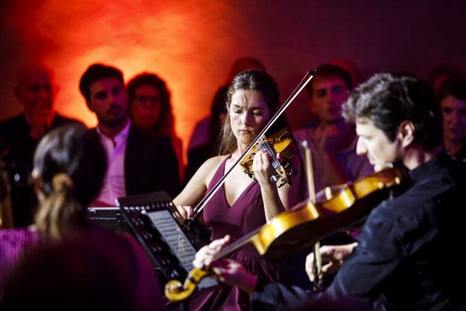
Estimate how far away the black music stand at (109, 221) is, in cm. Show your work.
Opposite edges: (87, 218), (127, 224)
Actual size: about 17.7 cm
Size in pixels = sqrt((127 - 87)^2 + (224 - 218)^2) = 40 px
Focal length: about 1280 px
Depth = focal length * actual size / size in pixels = 1280 * 17.7 / 40 = 566.4 cm
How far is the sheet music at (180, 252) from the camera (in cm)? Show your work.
Opposite edges: (156, 211), (207, 288)
Actual size: about 32.5 cm
Size in pixels = sqrt((207 - 156)^2 + (288 - 211)^2) = 92 px
Depth = focal length * actual size / size in pixels = 1280 * 32.5 / 92 = 452.2 cm
